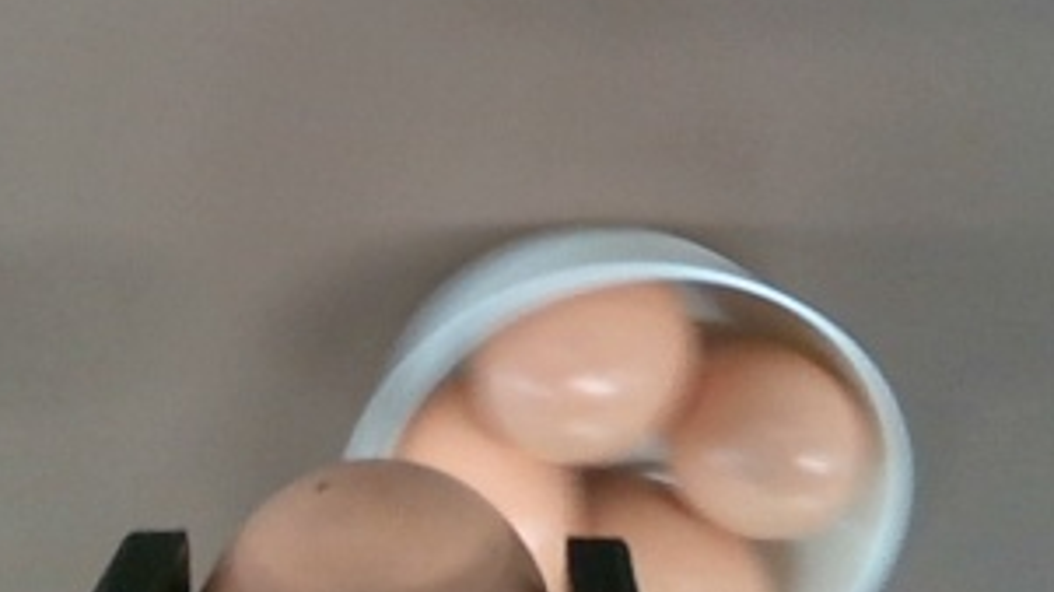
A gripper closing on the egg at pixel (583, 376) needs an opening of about 4.5 centimeters.
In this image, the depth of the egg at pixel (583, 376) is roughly 26.3 centimeters.
